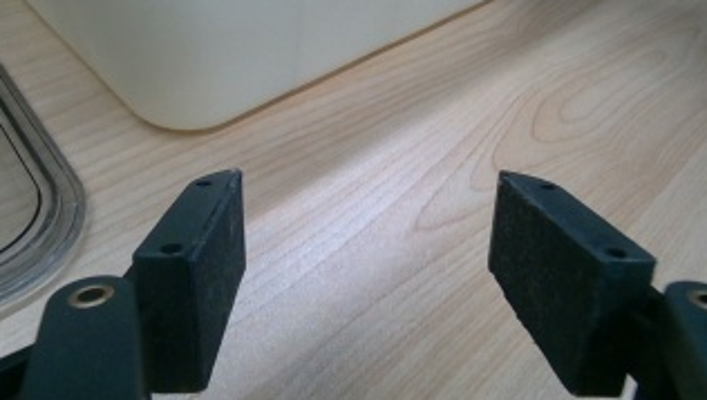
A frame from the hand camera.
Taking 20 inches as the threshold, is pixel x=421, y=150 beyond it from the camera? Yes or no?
no

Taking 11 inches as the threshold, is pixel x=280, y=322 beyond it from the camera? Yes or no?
no

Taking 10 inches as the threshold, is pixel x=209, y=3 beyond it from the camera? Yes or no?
no

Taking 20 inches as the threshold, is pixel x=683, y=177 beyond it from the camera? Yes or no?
no

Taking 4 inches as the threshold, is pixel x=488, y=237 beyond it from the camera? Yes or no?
yes

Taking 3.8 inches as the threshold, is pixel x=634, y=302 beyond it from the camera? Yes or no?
no

